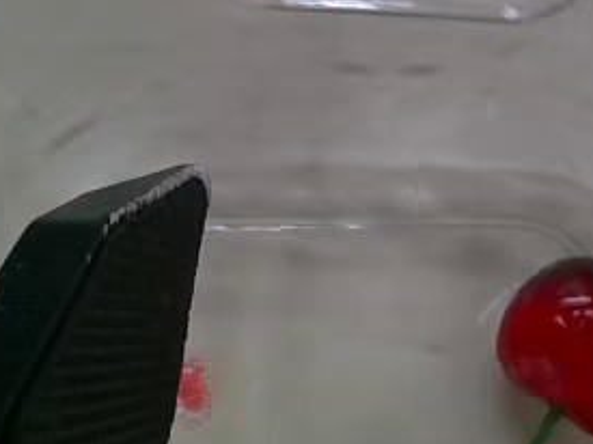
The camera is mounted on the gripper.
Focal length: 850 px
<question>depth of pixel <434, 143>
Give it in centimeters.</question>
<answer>18.5 cm</answer>
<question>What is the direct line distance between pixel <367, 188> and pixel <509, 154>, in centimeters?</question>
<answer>3.3 cm</answer>
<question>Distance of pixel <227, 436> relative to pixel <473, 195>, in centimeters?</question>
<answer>7.0 cm</answer>
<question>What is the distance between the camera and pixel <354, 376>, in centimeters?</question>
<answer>17.4 cm</answer>
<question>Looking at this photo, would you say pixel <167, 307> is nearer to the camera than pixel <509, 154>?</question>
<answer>Yes</answer>
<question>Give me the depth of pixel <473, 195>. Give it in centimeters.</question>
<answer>18.2 cm</answer>
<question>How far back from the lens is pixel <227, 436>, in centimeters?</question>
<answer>17.2 cm</answer>
